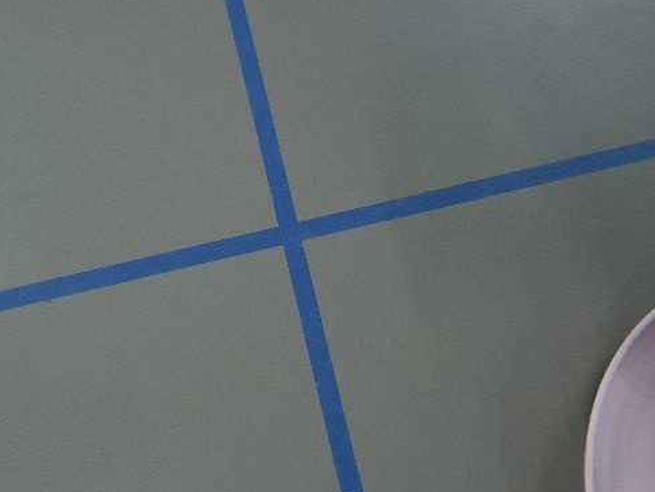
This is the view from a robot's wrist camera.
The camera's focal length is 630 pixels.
Q: distance camera the surface at (318, 204)
In inches, please.
A: 12.7 in
Q: At what distance from the camera does the surface at (157, 456) appear in inches?
A: 11.6 in
Q: Find the real distance, not the image one, between the surface at (472, 123) and the surface at (157, 456). In inches, please.
A: 9.1 in
